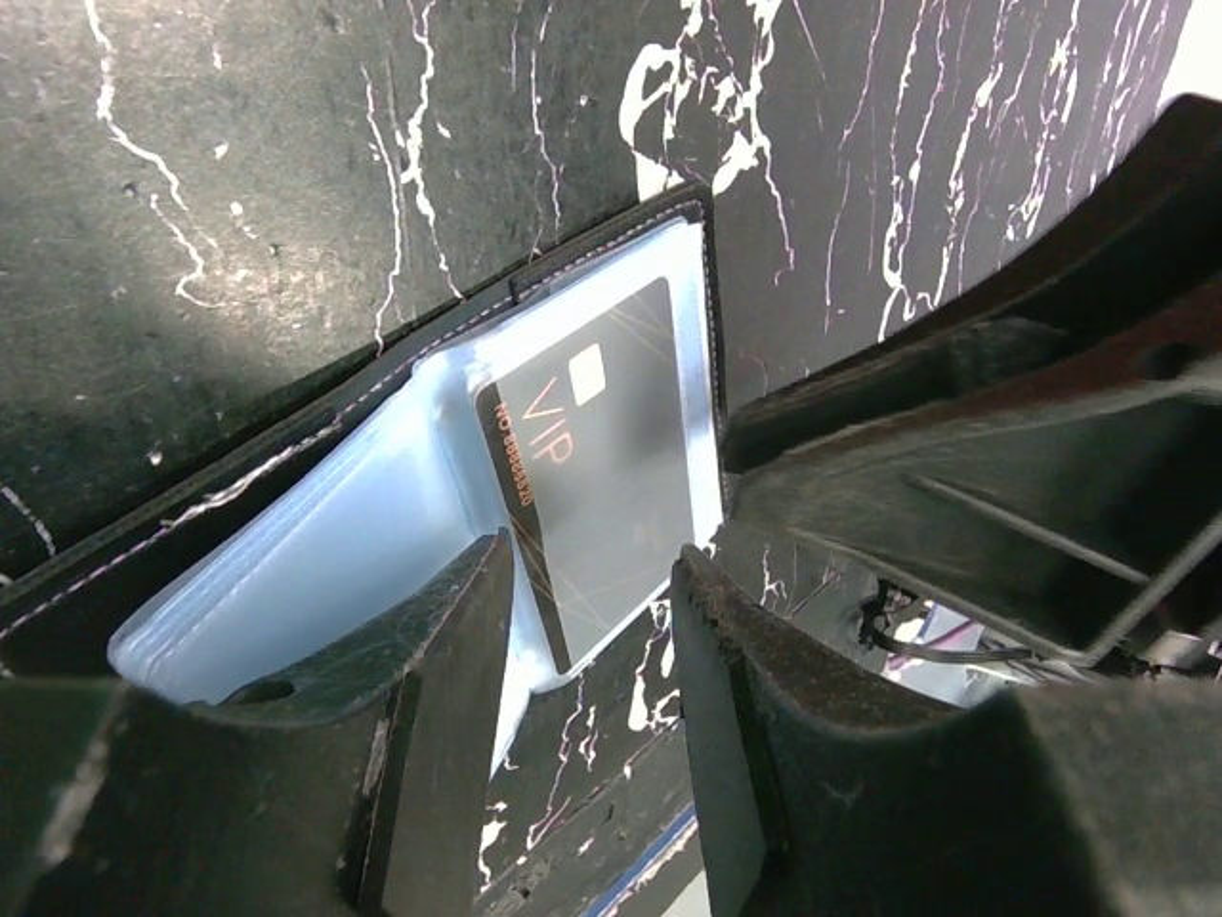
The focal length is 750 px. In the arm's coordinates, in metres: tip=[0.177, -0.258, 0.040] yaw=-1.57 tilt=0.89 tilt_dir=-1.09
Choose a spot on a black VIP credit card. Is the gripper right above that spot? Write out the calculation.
Black VIP credit card: pixel (602, 469)
Spot straight below the gripper: (536, 530)
Gap right in the picture ≈ 0.019 m
Gap up in the picture ≈ 0.007 m
Picture right, in the arm's axes = (cos(yaw), sin(yaw)) = (cos(-1.57), sin(-1.57)) = (0.001, -1.000)
Picture up, in the arm's axes = (-sin(yaw), cos(yaw)) = (1.000, 0.001)
Move = gap right × picture right + gap up × picture up = 0.019 × (0.001, -1.000) + 0.007 × (1.000, 0.001) = (0.007, -0.019) m
New position = tip + move = (0.177, -0.258) + (0.007, -0.019) = (0.184, -0.277) m
Distance to move = √(0.007² + (-0.019)²) = 0.02025 m
Lined up (within 0.02 m)? 0.02025 ≥ 0.02, so no
